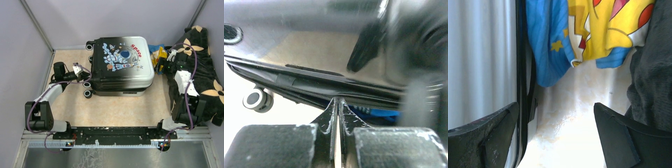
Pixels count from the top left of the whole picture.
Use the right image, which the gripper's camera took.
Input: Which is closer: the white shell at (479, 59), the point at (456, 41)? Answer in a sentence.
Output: Comparing the white shell at (479, 59) and the point at (456, 41), the smaller distance from the camera belongs to the point at (456, 41).
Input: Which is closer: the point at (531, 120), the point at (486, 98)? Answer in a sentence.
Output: Comparing the point at (531, 120) and the point at (486, 98), the smaller distance from the camera belongs to the point at (486, 98).
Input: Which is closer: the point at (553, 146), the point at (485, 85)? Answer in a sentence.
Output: Comparing the point at (553, 146) and the point at (485, 85), the smaller distance from the camera belongs to the point at (485, 85).
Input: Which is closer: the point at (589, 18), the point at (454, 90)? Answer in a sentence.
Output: Comparing the point at (589, 18) and the point at (454, 90), the smaller distance from the camera belongs to the point at (454, 90).
